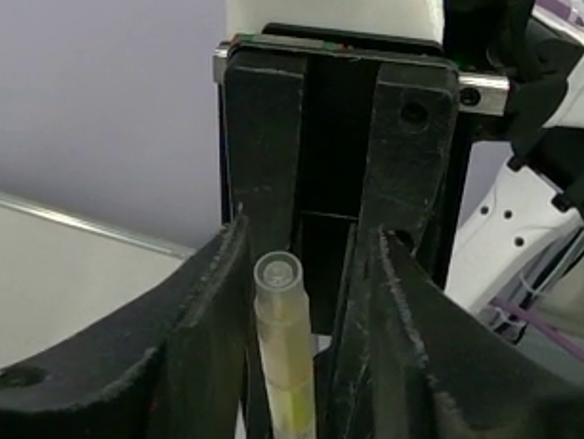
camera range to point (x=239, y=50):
0.193 meters.
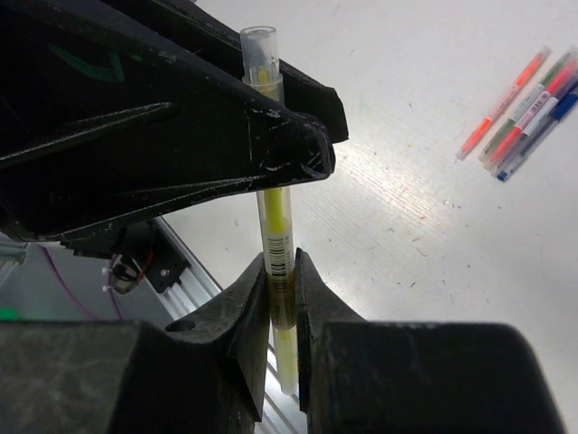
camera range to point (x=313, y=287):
0.100 meters.
